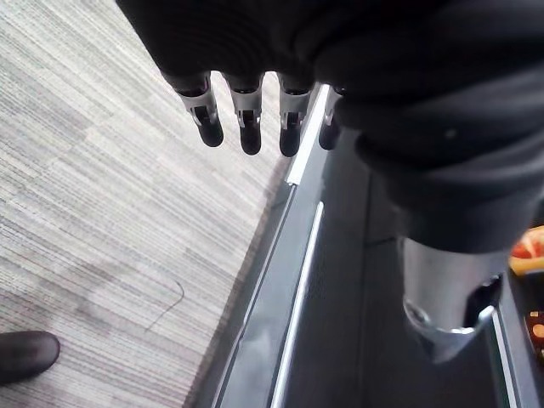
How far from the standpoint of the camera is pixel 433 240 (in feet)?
0.24

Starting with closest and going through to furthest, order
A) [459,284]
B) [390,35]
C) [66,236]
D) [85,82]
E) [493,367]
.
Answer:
[390,35]
[459,284]
[493,367]
[66,236]
[85,82]

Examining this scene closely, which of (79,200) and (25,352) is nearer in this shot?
(25,352)

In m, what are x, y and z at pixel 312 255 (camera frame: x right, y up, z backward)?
(0.081, -0.108, -0.630)

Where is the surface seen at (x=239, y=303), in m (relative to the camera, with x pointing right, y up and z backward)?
(-0.091, -0.209, -0.585)

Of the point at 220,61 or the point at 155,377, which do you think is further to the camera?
the point at 155,377

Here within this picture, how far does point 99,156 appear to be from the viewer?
55.5 cm

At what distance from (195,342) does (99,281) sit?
0.743 feet

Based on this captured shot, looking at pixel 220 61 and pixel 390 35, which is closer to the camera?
pixel 390 35

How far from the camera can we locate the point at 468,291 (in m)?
0.08

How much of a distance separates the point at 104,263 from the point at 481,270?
584 millimetres

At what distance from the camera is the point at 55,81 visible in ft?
1.81

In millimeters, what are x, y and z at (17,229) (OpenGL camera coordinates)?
(-446, -32, -435)

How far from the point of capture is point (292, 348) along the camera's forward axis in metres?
0.51

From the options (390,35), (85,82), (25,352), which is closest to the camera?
(390,35)

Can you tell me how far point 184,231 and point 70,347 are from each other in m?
0.29

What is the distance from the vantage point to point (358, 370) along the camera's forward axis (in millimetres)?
569

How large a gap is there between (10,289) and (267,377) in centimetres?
45.0

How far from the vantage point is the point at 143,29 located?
74 millimetres

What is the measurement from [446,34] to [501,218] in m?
0.04

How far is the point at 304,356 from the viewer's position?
52.0 centimetres

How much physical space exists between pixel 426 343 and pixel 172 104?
0.79 meters

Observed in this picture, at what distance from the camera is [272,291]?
1.773 ft
